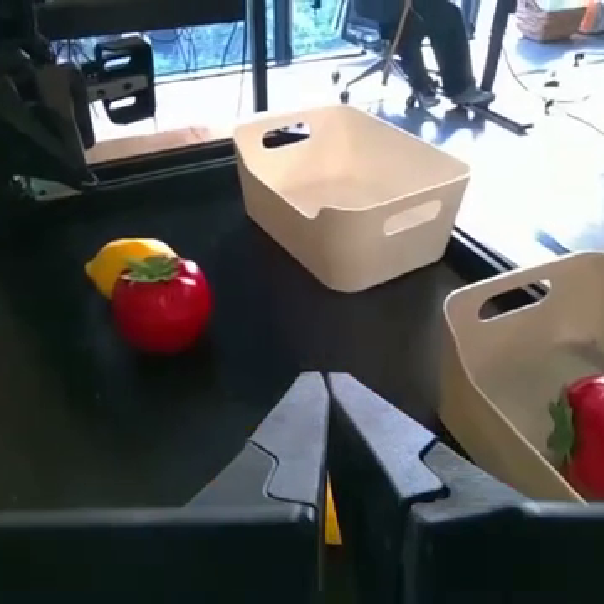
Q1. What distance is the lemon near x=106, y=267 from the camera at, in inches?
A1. Its depth is about 15.9 inches.

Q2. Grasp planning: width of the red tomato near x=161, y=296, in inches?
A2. It's about 2.5 inches across.

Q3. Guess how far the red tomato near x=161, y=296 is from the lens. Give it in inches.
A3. 13.8 inches or so.

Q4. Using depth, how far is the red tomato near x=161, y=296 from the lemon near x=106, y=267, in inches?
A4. About 3.0 inches apart.

